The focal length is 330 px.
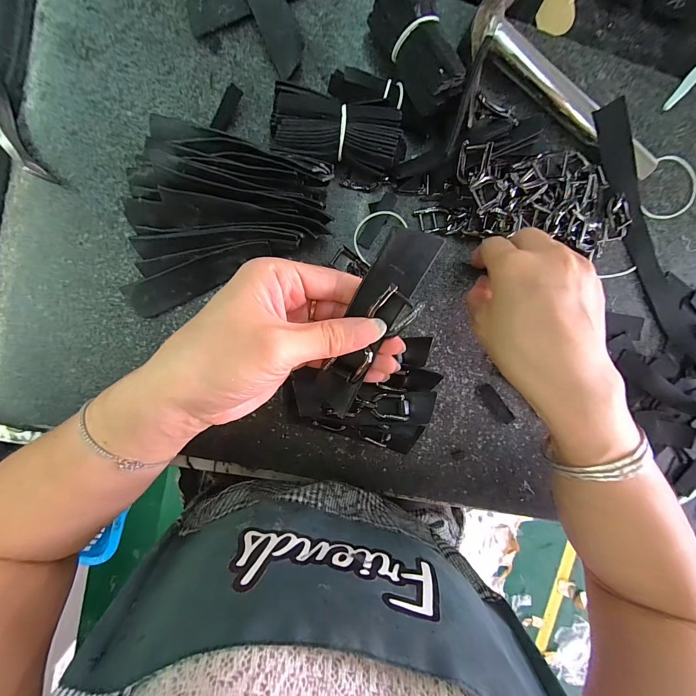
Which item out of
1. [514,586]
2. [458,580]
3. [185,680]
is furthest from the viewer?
[514,586]

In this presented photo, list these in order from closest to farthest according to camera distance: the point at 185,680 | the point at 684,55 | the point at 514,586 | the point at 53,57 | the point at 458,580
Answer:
1. the point at 185,680
2. the point at 458,580
3. the point at 53,57
4. the point at 684,55
5. the point at 514,586

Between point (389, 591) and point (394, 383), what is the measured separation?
14.7 centimetres

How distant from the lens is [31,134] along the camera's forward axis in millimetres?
239

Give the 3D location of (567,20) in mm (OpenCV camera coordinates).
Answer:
(188, -280, 279)

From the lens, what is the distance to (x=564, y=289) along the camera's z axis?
0.19 metres

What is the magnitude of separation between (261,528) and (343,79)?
0.31 meters

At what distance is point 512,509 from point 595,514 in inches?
3.55

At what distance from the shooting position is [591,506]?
0.23m

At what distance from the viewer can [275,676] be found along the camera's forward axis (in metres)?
0.13

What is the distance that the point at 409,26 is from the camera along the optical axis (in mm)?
220

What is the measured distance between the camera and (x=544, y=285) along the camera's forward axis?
185mm

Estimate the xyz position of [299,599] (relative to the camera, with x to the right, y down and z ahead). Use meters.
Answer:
(-0.022, 0.114, 0.148)

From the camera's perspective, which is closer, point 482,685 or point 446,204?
point 482,685

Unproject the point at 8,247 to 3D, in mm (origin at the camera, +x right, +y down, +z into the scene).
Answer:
(-256, -76, 246)

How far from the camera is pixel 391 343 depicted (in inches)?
7.48

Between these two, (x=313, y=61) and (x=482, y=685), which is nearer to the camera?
(x=482, y=685)

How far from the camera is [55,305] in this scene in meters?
0.25

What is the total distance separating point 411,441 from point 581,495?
0.408ft

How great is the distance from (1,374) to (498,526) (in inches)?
49.60

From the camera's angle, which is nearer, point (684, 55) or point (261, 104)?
point (261, 104)

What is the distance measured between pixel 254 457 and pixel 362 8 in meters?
0.37

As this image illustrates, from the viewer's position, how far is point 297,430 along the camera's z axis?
0.919 ft
